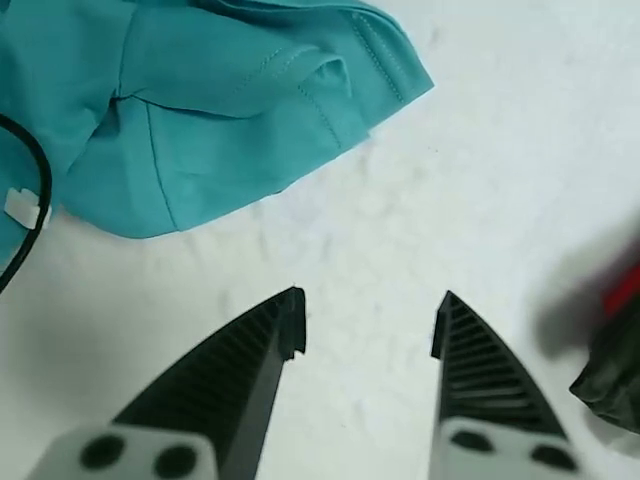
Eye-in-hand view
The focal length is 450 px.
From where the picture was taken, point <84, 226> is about 23.3 centimeters away.
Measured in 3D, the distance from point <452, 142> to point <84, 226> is 19.1 centimeters.
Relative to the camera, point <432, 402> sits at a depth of 25.8 centimeters.
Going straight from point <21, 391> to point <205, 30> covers 22.2 centimeters.
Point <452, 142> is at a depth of 22.3 centimeters.
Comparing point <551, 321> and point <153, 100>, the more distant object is point <551, 321>.
